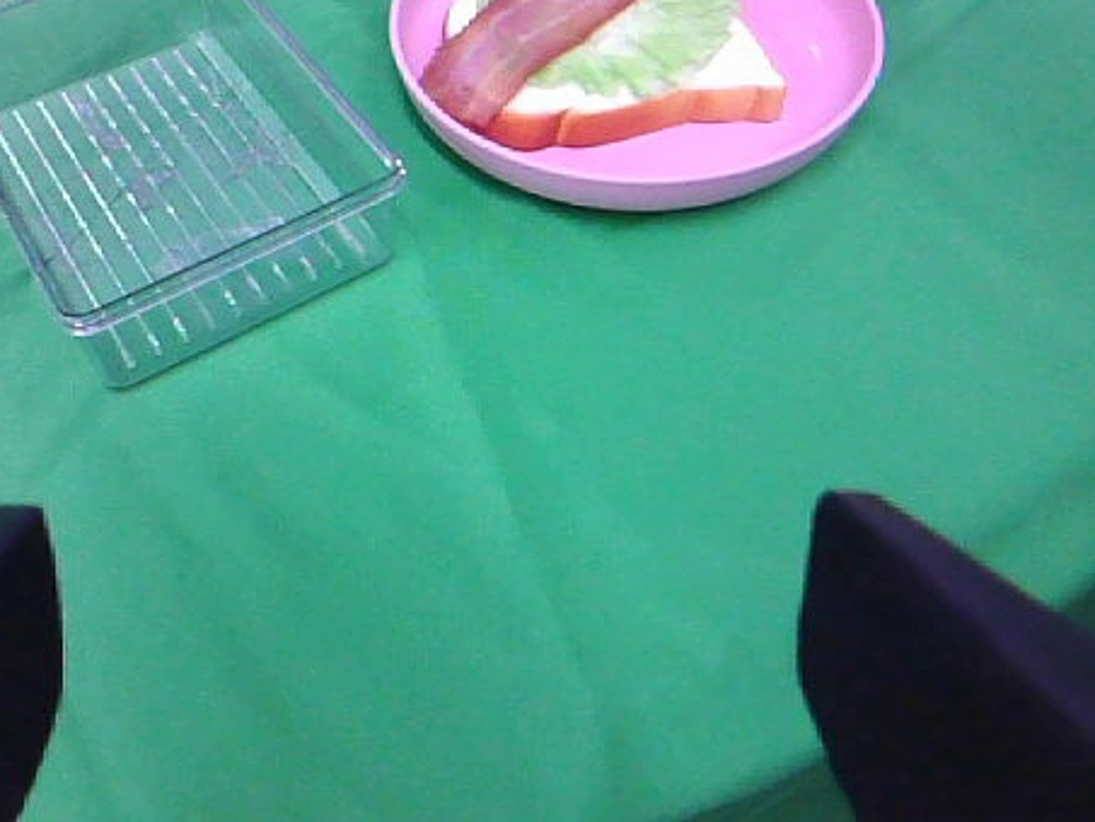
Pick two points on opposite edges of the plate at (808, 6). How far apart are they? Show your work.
Actual span: about 20.7 cm
Edge pixels: (392, 42), (883, 42)
Span in pixels = 883 - 392 = 491 px
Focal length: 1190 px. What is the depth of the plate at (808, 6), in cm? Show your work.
Depth = focal length * actual span / span in pixels = 1190 * 20.7 / 491 = 50.2 cm
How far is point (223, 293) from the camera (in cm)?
43.0
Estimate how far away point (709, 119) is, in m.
0.509
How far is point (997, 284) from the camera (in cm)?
45.7
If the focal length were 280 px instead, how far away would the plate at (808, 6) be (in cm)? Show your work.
Depth = focal length * actual span / span in pixels = 280 * 20.7 / 491 = 11.8 cm
